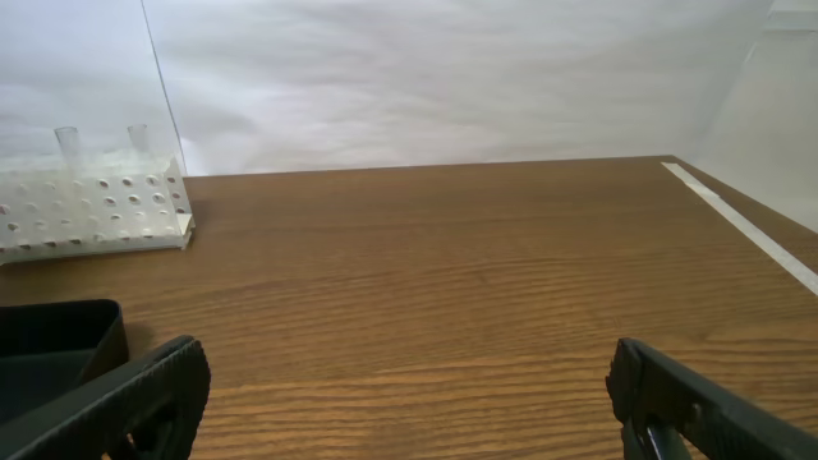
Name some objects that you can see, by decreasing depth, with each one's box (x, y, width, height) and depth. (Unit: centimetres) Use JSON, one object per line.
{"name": "clear test tube", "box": [128, 124, 23, 31], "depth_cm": 55.2}
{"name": "white perforated rack", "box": [0, 125, 194, 139], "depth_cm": 41.2}
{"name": "black plastic bin", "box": [0, 300, 128, 124], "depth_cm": 32.0}

